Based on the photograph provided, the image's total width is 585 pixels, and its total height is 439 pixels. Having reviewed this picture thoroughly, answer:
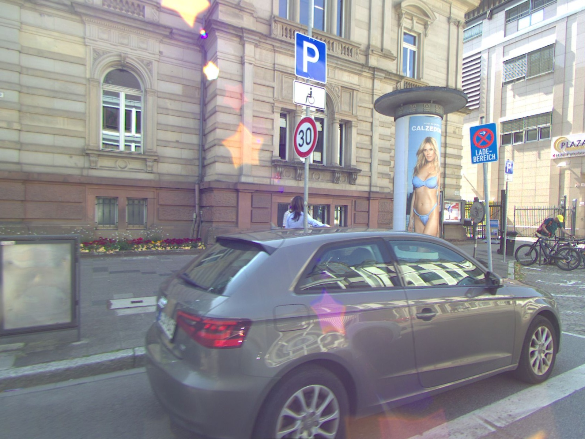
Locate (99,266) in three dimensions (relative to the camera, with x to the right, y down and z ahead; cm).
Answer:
(-430, 102, 813)

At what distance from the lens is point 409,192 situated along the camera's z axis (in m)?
9.24

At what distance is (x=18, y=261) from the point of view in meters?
3.70

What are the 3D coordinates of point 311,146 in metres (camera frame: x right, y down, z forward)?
(0.28, -1.00, 5.16)

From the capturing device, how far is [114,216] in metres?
11.2

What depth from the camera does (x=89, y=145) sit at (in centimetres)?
1054

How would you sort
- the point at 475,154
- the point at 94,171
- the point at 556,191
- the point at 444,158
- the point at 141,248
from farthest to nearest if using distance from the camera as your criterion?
the point at 556,191 → the point at 444,158 → the point at 94,171 → the point at 141,248 → the point at 475,154

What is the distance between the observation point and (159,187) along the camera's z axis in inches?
454

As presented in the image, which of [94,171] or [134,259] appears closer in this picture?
[134,259]

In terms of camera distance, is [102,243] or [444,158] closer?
[102,243]

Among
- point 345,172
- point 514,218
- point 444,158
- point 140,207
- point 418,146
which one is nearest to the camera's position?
point 418,146

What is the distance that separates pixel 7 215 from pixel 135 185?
3.19m

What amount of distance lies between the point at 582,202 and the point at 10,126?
29825 millimetres

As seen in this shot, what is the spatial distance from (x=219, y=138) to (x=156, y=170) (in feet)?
7.58

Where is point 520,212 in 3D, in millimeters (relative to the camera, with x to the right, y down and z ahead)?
(16734, -482, 26034)

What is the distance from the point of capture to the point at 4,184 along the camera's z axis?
9546 mm

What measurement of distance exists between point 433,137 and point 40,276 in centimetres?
875

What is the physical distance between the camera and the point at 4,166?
31.5 feet

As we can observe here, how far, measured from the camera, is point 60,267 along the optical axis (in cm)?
389

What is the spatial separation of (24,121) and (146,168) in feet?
10.5

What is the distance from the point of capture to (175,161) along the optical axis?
465 inches

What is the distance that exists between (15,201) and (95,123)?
9.66 ft

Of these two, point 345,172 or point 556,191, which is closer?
point 345,172
